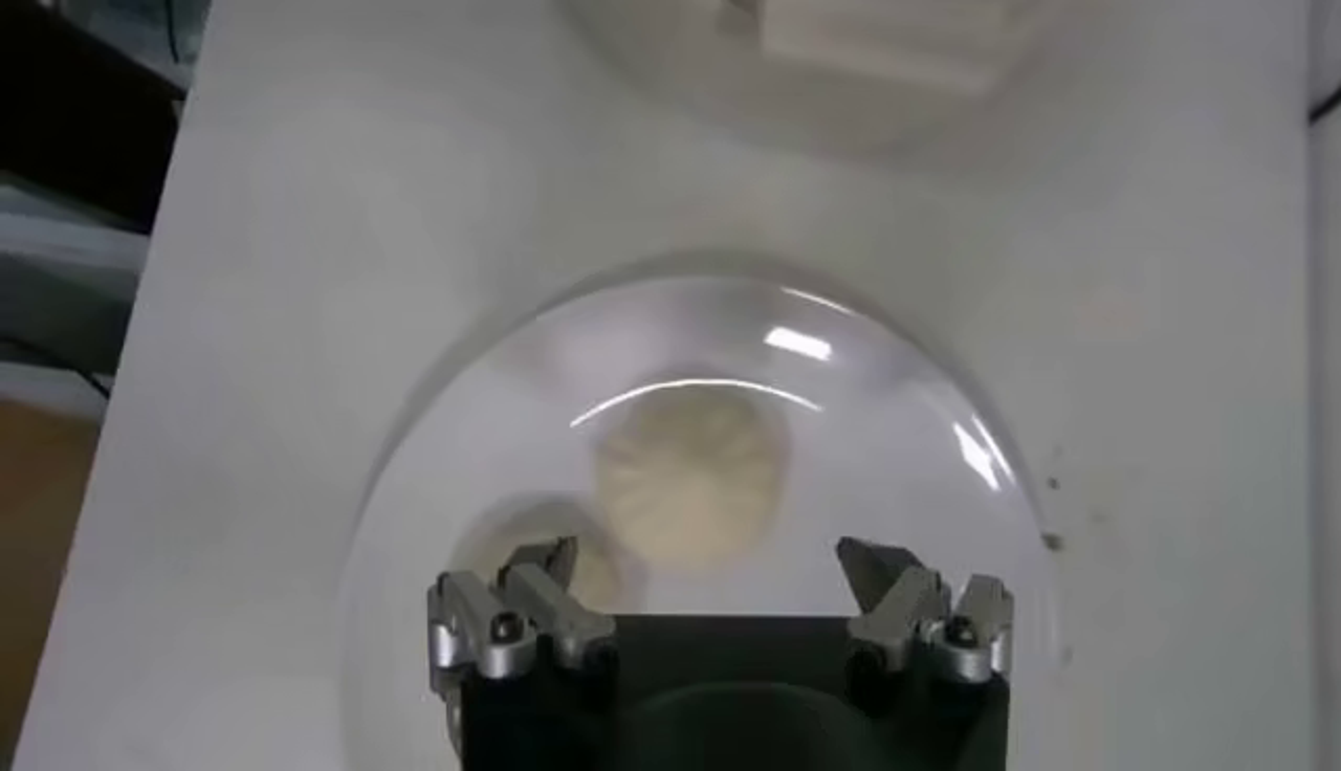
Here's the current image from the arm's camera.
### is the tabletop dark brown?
No, it's white or light grey.

### What does the bun at pixel <684, 480> measure across, in centimeters? A rough figure will do. Answer in JSON.
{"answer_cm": 8}

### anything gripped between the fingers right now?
No, the fingers are open with nothing gripped between them.

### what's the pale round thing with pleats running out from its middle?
It looks like a steamed bun.

